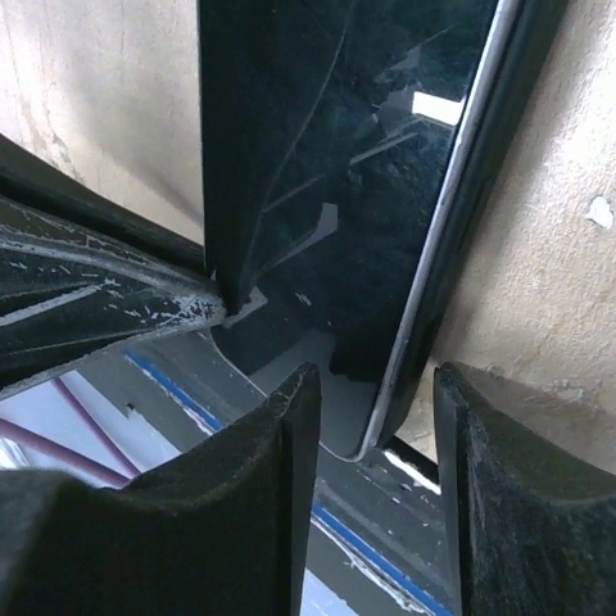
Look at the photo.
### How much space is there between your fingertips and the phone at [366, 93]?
My estimate: 0.072 m.

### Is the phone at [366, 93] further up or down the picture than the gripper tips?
In the picture, the phone at [366, 93] appears further up.

